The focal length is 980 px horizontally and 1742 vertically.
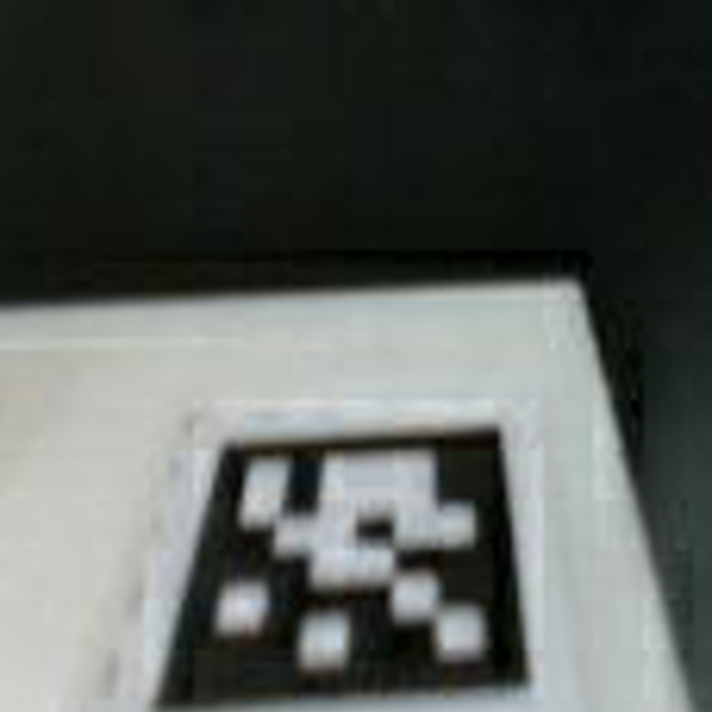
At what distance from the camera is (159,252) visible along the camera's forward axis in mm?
94

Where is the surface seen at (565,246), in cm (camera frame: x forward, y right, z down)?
(9.1, 2.0, -0.6)

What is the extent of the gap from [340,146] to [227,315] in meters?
0.01

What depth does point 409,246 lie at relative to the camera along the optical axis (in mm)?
92

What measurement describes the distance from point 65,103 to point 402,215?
31 mm

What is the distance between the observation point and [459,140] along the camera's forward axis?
0.09 m

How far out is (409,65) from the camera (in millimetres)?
89

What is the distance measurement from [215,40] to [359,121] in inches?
0.53

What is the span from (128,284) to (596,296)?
0.144ft

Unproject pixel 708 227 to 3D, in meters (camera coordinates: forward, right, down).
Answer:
(0.090, 0.033, -0.007)

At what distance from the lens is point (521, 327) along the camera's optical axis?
3.34 inches

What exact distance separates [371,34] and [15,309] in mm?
36

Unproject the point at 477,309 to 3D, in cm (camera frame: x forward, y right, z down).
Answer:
(8.9, 1.1, -0.2)

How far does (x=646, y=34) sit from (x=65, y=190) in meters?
0.05

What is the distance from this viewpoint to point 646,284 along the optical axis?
9.1cm

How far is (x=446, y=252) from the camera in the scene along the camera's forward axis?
0.301 feet

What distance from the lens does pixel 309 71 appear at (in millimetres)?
90

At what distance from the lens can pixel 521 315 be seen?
0.287 feet
